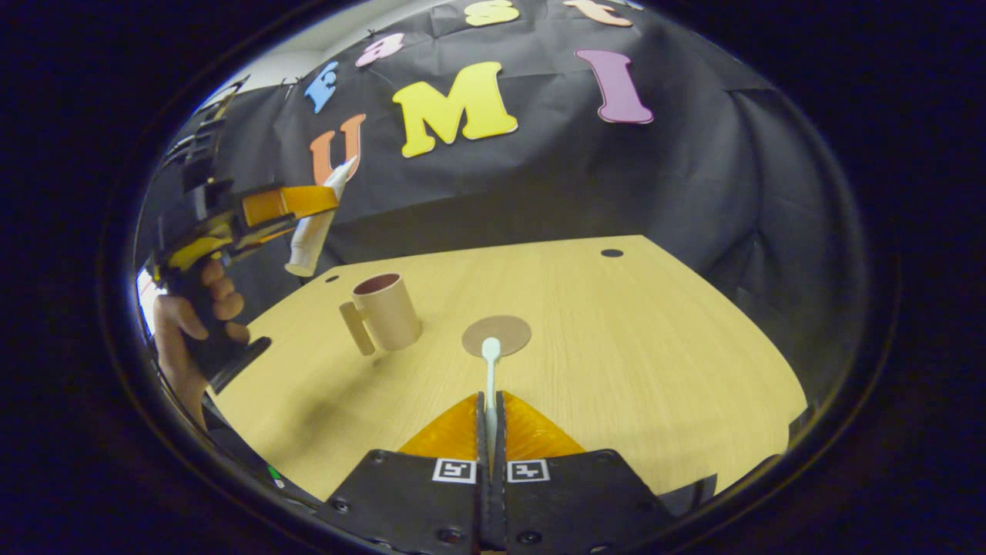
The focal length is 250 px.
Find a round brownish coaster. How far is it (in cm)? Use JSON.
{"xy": [508, 328], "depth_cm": 33.2}
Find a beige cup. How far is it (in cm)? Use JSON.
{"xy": [381, 313], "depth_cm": 28.8}
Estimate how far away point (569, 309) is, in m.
0.35
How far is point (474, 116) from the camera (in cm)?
55.0
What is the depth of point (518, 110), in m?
0.52
